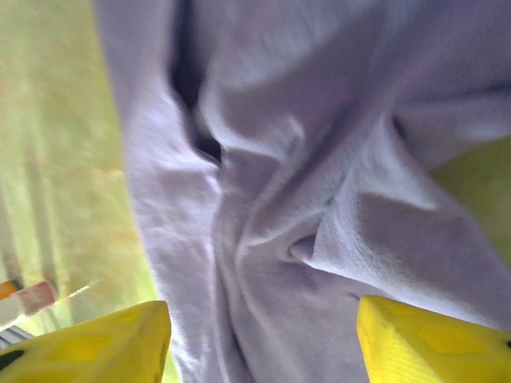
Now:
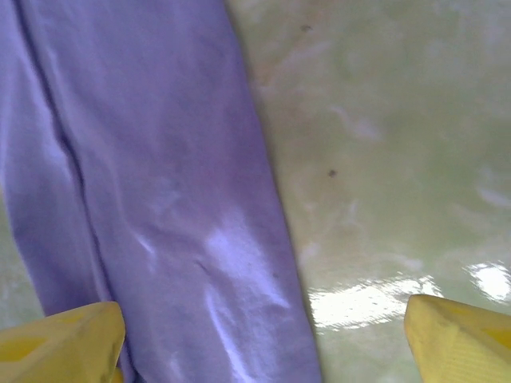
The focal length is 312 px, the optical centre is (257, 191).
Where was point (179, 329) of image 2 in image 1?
out of view
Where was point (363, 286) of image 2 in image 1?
out of view
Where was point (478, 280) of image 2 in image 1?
out of view
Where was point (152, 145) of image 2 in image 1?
out of view
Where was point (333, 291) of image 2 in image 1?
out of view
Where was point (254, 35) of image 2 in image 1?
out of view
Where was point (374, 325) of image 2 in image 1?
out of view
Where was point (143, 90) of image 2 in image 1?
out of view
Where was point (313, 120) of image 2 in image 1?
out of view
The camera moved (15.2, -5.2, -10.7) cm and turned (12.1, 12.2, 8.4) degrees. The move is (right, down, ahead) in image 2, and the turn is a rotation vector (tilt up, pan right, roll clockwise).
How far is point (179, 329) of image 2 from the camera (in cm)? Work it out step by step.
Match in image 1: out of view, so can't triangulate
Estimated depth ≈ 19.9 cm
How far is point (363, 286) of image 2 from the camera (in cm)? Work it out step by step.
Match in image 1: out of view, so can't triangulate
Estimated depth ≈ 15.6 cm
